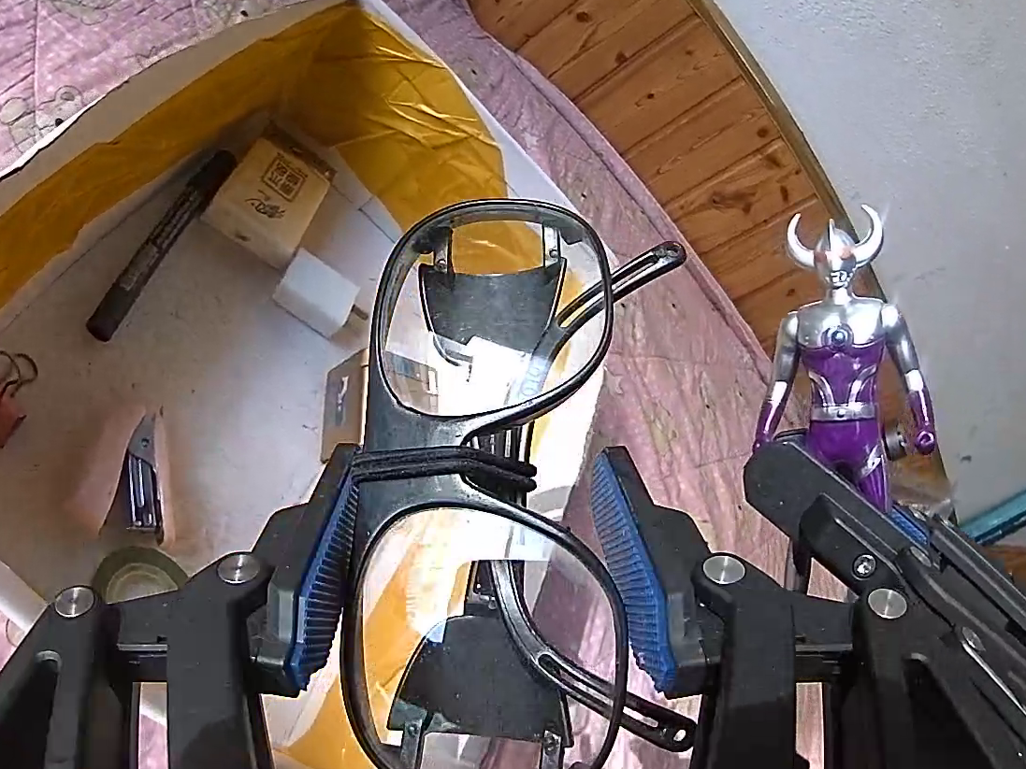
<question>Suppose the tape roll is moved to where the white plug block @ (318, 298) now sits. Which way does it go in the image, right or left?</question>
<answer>right</answer>
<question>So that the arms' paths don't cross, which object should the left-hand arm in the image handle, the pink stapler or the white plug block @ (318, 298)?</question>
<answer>the pink stapler</answer>
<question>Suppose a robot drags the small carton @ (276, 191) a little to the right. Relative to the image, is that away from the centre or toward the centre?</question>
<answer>toward the centre</answer>
